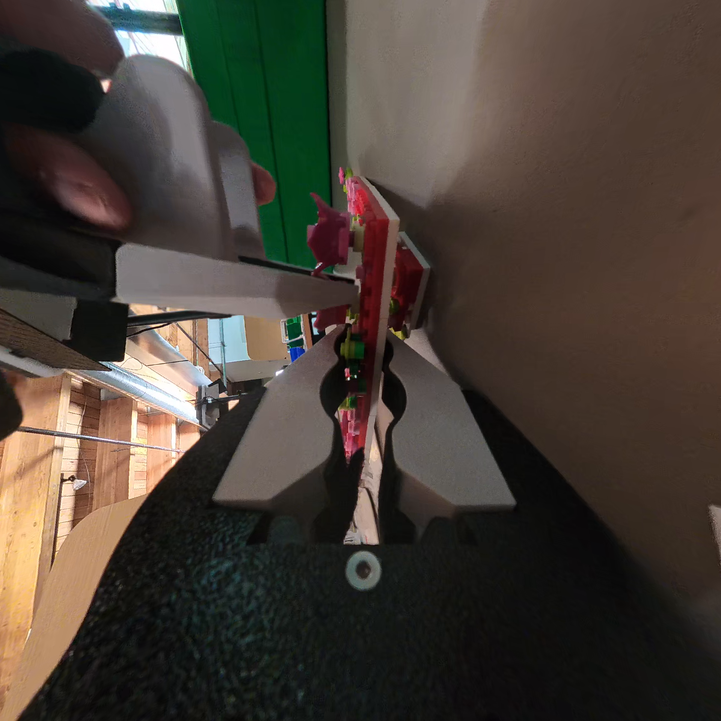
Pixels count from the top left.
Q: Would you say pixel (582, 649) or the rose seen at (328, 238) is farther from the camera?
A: The farther one is the rose seen at (328, 238).
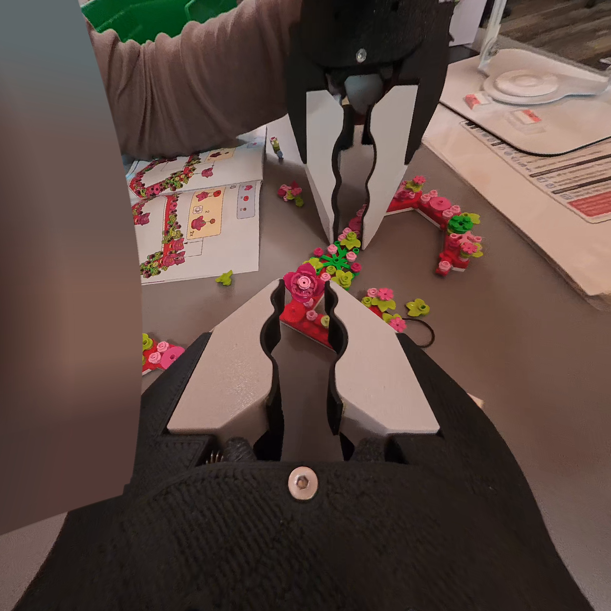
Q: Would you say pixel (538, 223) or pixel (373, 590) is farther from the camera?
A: The farther one is pixel (538, 223).
